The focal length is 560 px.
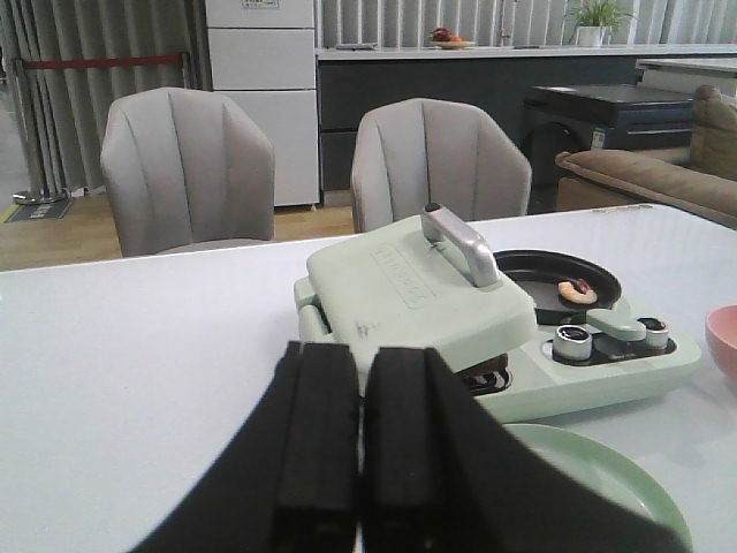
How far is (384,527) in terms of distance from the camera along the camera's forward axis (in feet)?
0.25

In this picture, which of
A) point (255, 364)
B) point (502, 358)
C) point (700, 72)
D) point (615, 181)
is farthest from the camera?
point (700, 72)

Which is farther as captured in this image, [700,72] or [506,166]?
[700,72]

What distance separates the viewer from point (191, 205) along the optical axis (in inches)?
69.29

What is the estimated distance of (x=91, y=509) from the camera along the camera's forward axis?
1.443 feet

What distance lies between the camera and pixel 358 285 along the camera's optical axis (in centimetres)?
56.2

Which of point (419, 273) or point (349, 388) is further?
point (419, 273)

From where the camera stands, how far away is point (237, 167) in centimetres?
173.8

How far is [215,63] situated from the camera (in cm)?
314.2

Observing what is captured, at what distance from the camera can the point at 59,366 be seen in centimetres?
62.1

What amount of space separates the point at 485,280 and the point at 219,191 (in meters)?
1.41

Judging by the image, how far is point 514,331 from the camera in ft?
1.52

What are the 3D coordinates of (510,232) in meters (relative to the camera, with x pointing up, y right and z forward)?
(0.034, 0.255, 1.019)

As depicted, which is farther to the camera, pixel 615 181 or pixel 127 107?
pixel 615 181

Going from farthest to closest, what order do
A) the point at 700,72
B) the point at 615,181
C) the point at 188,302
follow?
the point at 700,72
the point at 615,181
the point at 188,302

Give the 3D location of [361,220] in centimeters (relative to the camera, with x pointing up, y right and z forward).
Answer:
(7.5, -2.1, 139.8)

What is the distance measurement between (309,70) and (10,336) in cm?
280.0

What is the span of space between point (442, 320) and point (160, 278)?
1.693 feet

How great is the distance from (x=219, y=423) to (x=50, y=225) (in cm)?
333.3

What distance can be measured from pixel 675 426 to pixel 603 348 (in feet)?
0.32

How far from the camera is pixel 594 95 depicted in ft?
7.33

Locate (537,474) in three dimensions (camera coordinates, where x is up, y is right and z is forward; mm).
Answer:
(-28, 21, 72)

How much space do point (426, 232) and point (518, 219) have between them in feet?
1.74
